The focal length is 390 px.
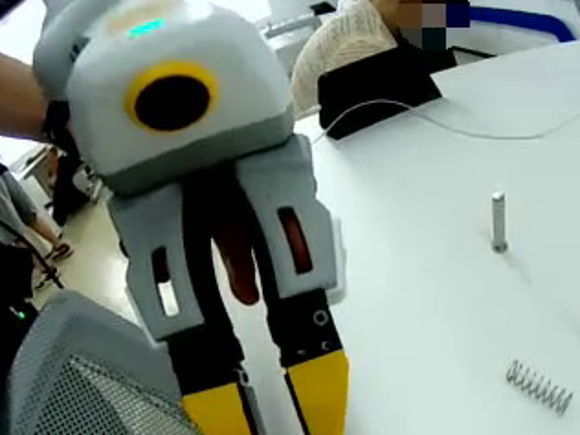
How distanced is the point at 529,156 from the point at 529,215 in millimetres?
122

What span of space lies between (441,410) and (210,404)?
6.99 inches

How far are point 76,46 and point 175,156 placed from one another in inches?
2.12

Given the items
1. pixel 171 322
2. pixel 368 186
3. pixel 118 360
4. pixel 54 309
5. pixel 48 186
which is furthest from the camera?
pixel 48 186

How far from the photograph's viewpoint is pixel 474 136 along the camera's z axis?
0.49 m

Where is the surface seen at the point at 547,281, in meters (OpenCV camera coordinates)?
(0.215, 0.045, 0.267)

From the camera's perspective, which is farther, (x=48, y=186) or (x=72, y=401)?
(x=48, y=186)

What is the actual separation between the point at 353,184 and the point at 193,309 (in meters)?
0.39

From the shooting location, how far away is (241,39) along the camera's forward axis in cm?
10.2

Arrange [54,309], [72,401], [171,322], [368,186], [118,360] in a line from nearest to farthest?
1. [171,322]
2. [72,401]
3. [54,309]
4. [118,360]
5. [368,186]

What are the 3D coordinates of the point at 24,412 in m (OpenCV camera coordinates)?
(-0.171, 0.115, 0.179)

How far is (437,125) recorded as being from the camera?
1.829ft

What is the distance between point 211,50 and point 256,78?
0.02 m

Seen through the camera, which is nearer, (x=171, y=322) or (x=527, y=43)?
(x=171, y=322)

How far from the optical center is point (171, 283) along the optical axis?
13.3 centimetres

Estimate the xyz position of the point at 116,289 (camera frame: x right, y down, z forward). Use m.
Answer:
(-1.009, 0.386, 2.053)

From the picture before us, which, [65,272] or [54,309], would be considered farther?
[65,272]

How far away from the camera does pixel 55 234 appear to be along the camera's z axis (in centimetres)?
292.1

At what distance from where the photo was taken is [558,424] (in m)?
0.17

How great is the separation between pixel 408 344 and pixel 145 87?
0.26 metres

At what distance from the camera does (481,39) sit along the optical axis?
283.2 centimetres

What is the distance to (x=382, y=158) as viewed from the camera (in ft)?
1.73

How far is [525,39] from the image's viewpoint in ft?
7.63
